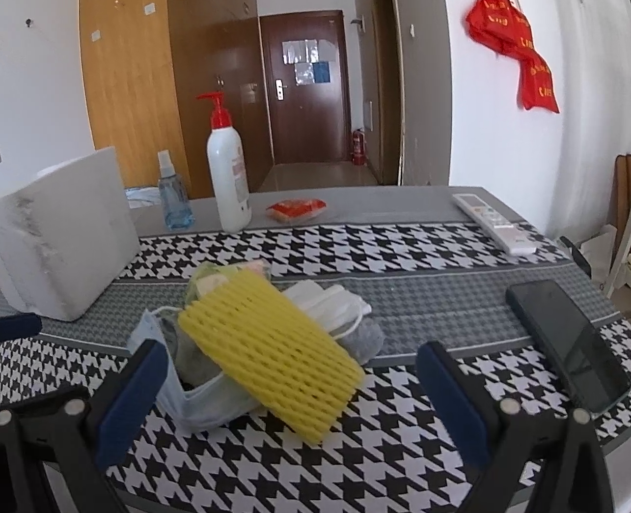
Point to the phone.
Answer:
(565,338)

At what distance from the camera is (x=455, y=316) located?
0.244 m

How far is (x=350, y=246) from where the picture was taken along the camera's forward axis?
36.0cm

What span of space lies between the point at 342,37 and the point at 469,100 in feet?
8.954

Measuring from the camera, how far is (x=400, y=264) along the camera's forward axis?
322 millimetres

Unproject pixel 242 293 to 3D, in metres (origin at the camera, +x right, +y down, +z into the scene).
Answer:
(-0.046, 0.024, 0.187)

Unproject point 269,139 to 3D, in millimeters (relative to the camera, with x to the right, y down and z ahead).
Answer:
(-553, -1466, 3539)

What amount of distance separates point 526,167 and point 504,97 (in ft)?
1.223

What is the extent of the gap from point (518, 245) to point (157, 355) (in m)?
0.377

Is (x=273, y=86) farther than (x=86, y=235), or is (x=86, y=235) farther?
(x=273, y=86)

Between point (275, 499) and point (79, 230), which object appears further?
point (79, 230)

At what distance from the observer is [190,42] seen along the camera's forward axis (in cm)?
121.8

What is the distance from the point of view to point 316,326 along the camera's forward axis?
0.640 feet

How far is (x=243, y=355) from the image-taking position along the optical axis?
0.160 meters

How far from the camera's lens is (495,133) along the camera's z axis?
3.691 feet

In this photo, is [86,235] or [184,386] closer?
[184,386]

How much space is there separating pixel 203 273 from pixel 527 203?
5.362ft

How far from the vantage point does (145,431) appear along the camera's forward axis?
0.511 feet
